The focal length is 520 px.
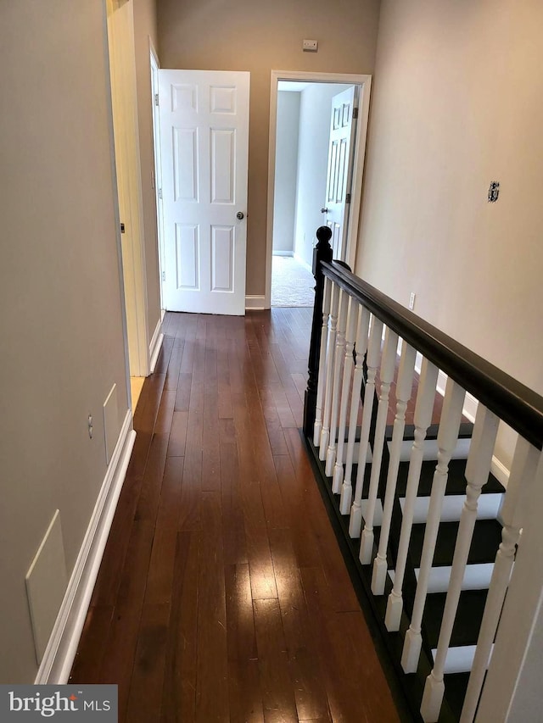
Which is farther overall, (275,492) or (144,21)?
(144,21)

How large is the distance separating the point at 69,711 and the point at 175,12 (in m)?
4.87

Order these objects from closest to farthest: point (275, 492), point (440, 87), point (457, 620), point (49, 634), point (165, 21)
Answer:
point (49, 634), point (457, 620), point (275, 492), point (440, 87), point (165, 21)

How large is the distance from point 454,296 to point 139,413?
194 cm

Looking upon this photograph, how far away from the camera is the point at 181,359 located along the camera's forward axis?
12.3 ft

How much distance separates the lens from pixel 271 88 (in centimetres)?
459

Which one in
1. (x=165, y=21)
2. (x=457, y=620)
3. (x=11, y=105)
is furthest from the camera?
(x=165, y=21)

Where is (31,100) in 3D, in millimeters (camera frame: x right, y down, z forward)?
(-552, -602, 1200)

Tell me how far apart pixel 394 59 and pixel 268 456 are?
3.38m

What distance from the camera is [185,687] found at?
1.38 meters

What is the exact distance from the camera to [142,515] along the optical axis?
6.74 ft

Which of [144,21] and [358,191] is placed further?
[358,191]

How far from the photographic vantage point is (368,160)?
4.71 m

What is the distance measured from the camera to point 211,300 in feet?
16.2

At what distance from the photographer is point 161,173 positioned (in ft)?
15.2

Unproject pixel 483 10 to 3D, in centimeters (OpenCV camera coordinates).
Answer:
(111, -184, 273)

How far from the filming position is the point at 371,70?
4562 millimetres

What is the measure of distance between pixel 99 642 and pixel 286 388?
6.69ft

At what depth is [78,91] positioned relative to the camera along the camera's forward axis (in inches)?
63.9

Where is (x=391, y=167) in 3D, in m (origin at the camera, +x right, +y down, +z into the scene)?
(0.95, -1.54, 4.14)

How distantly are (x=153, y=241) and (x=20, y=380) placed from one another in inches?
113

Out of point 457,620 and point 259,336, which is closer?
point 457,620

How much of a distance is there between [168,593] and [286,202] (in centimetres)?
762
